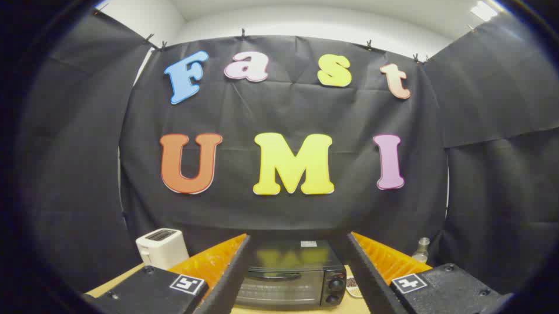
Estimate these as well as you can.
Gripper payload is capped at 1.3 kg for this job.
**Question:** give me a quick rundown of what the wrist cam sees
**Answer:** A fisheye view of a table in front of a dark curtain with large colorful letters on it. Some appliances and a clear container sit on the table, and the gripper's fingers reach in from the bottom.

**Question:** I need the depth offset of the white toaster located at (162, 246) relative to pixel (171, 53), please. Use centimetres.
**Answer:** That's about -43.8 cm.

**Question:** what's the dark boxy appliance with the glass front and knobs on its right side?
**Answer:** a toaster oven

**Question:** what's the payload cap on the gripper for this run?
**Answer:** The gripper payload cap is 1.3 kg.

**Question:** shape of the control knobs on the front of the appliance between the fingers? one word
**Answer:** Round

